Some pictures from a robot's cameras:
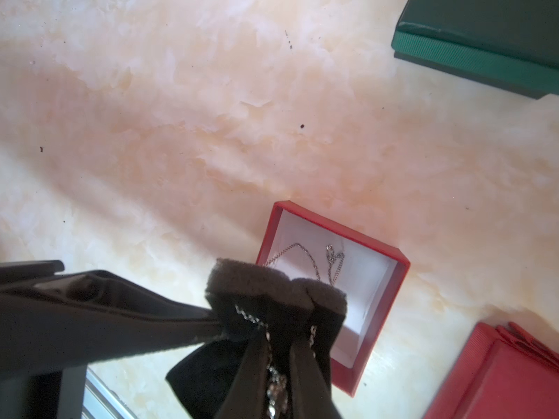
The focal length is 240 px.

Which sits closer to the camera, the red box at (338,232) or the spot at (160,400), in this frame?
the red box at (338,232)
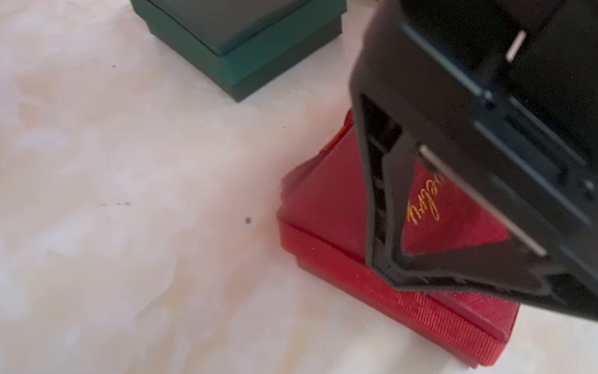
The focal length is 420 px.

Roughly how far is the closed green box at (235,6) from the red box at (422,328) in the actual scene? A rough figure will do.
approximately 0.17m
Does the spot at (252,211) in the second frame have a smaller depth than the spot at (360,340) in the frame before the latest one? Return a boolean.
false
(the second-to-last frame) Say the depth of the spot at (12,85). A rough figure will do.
approximately 0.26m
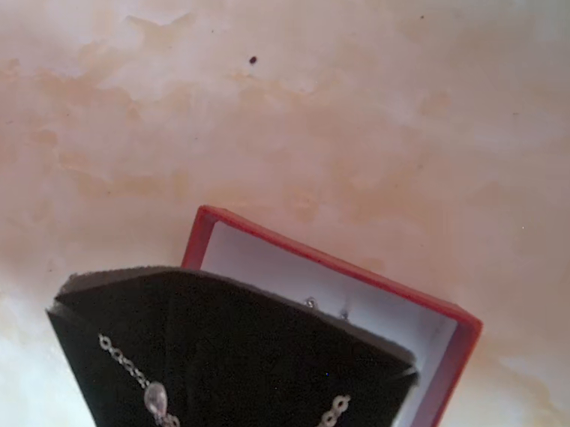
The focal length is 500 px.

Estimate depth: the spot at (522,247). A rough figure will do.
approximately 0.18m
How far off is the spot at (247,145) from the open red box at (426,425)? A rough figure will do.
approximately 0.10m
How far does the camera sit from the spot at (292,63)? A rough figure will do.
approximately 0.19m
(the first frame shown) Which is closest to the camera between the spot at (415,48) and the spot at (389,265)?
the spot at (415,48)
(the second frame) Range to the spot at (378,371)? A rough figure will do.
approximately 0.15m
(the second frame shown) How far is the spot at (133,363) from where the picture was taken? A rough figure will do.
approximately 0.17m
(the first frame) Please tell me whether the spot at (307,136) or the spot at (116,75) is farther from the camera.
the spot at (116,75)
